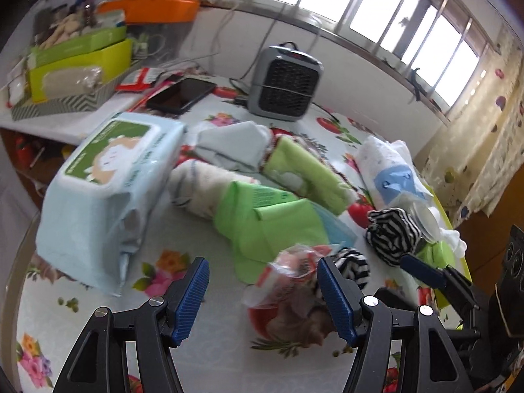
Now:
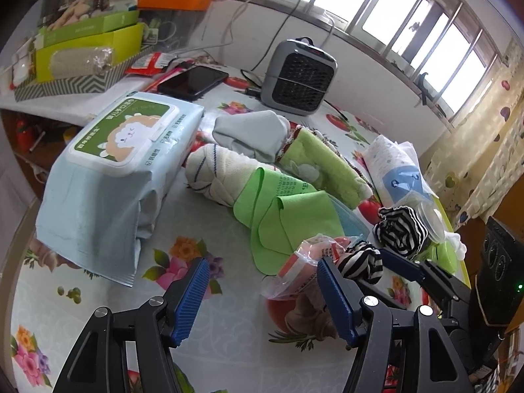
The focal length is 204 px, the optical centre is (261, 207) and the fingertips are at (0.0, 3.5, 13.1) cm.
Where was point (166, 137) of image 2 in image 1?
[146, 157]
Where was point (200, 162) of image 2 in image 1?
[180, 179]
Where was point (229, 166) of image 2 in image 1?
[207, 182]
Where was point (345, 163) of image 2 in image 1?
[328, 168]
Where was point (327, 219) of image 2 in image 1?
[309, 227]
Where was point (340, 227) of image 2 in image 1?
[324, 234]
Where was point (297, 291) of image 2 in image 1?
[276, 300]
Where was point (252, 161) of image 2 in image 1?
[229, 175]
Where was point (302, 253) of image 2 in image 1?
[280, 264]
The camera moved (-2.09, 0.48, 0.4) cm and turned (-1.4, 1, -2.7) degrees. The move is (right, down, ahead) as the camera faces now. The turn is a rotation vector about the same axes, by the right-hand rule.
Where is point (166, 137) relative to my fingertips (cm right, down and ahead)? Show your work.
In image 1: (146, 157)
Lens distortion: too large to triangulate
Depth ≈ 12.9 cm
Right of the camera ≈ -6.9 cm
Down from the camera ≈ -5.1 cm
Offset = (right, down, depth) − fingertips = (-6.9, -5.1, 12.9) − (0.0, 3.5, 13.1) = (-6.9, -8.6, -0.2) cm
Between the fingers? no
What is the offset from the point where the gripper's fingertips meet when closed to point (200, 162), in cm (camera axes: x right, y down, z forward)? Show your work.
In image 1: (180, 179)
Lens distortion: too large to triangulate
Depth ≈ 15.3 cm
Right of the camera ≈ -4.8 cm
Down from the camera ≈ -3.6 cm
Offset = (right, down, depth) − fingertips = (-4.8, -3.6, 15.3) − (0.0, 3.5, 13.1) = (-4.8, -7.1, 2.2) cm
Between the fingers? no
